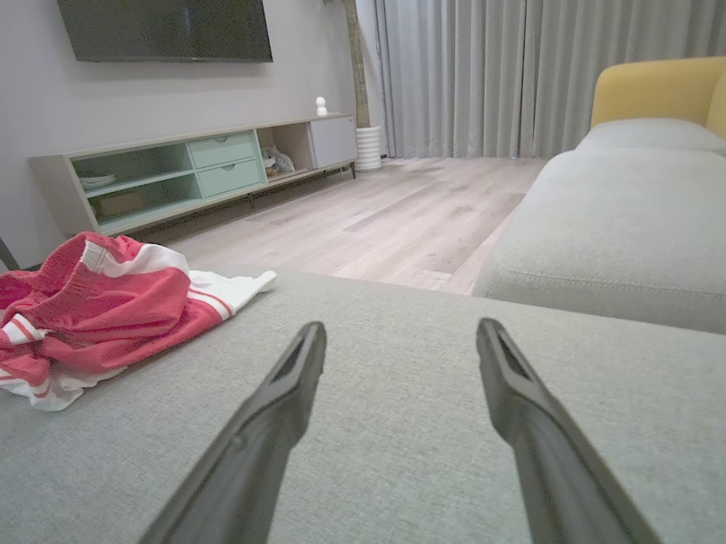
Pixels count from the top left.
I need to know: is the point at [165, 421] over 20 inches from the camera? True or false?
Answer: False
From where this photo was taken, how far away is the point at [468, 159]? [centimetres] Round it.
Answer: Approximately 354 centimetres
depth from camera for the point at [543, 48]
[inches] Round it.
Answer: Approximately 117 inches
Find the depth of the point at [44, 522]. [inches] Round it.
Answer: Approximately 8 inches
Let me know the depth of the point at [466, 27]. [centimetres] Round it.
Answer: Approximately 324 centimetres
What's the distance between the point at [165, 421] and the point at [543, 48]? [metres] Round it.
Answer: Approximately 3.67 metres
